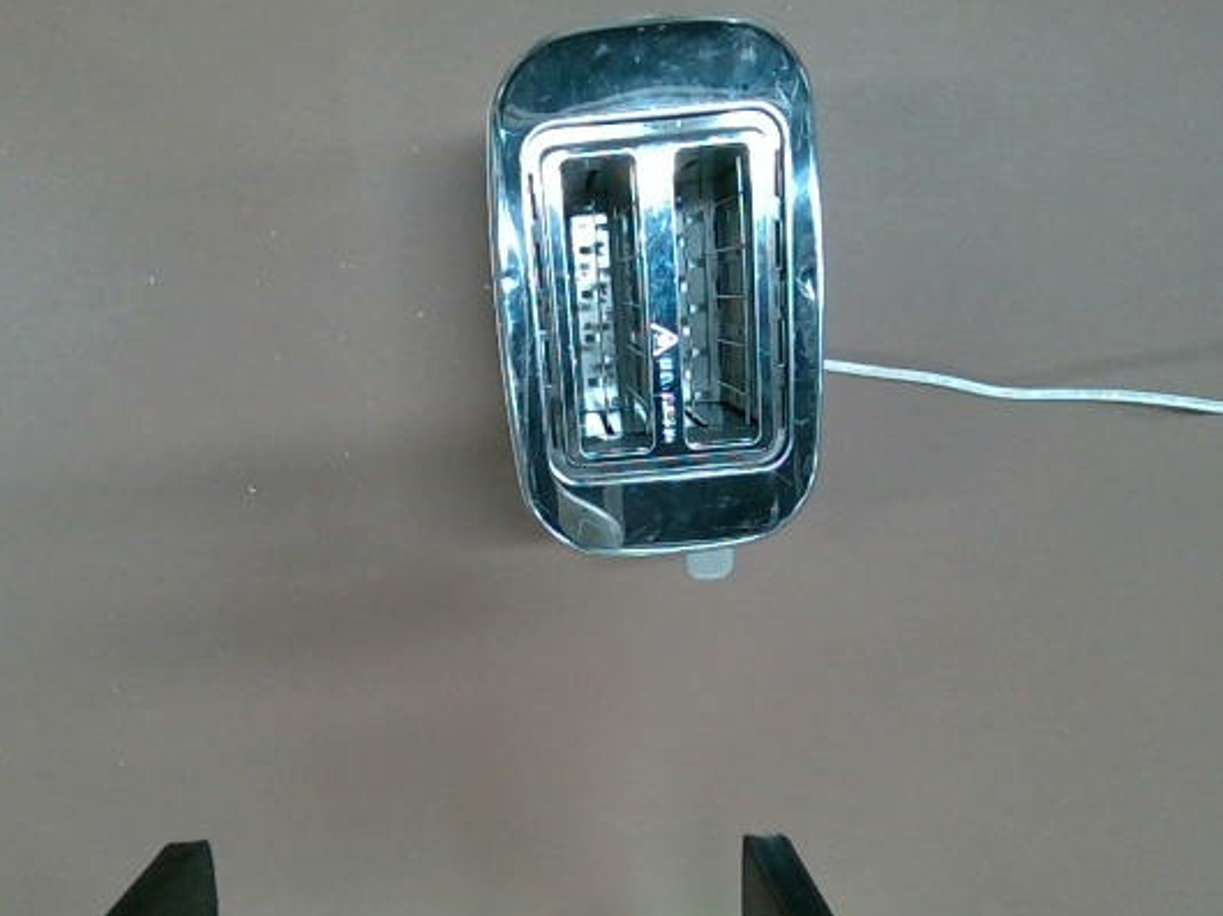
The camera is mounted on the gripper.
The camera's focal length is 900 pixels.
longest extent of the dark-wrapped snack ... no dark-wrapped snack in this image
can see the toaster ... YES
